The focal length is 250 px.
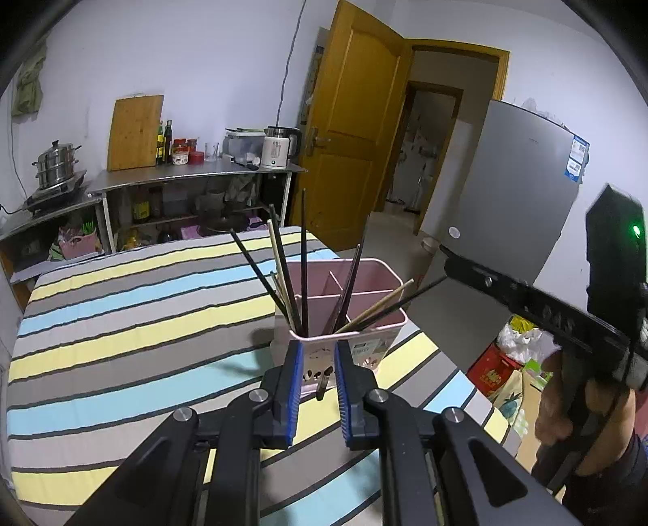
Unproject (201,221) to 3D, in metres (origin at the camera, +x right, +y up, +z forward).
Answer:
(-0.717, 0.365, 1.336)

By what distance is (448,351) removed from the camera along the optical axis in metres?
1.16

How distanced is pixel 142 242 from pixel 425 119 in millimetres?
3776

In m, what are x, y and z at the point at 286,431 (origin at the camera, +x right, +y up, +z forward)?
(-0.011, -0.046, 0.067)

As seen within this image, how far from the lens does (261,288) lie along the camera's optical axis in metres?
0.45

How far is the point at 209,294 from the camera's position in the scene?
1.344 feet

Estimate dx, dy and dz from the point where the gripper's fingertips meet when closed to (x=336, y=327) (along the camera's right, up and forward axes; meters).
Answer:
(0.018, -0.018, 0.162)

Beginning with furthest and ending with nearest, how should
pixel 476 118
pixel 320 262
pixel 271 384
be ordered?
pixel 476 118, pixel 320 262, pixel 271 384

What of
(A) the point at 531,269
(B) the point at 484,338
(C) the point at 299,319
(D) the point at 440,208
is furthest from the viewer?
(D) the point at 440,208

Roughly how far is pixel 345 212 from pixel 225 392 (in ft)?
5.92

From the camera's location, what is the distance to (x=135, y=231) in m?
1.20

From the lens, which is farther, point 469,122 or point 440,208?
point 440,208

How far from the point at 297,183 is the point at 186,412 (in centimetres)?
156.8

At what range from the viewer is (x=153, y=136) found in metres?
0.98

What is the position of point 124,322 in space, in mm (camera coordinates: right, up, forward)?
(-318, -65, 307)

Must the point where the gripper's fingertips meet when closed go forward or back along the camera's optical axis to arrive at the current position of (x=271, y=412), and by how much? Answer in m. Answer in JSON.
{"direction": "back", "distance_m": 0.056}

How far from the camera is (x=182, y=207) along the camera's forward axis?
1299 mm

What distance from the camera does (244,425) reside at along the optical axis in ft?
0.21

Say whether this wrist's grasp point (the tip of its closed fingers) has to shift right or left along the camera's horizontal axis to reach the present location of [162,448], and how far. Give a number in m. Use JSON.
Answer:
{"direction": "left", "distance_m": 0.046}

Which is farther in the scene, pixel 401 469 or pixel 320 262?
pixel 320 262

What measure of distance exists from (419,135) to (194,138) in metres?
3.28

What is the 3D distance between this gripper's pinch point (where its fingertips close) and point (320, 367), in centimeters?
16.3

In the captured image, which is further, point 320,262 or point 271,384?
point 320,262

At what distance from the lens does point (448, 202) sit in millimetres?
2551

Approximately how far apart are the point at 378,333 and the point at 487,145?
1030 mm

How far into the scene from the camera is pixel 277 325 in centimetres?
30.1

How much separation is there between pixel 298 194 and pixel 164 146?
920 mm
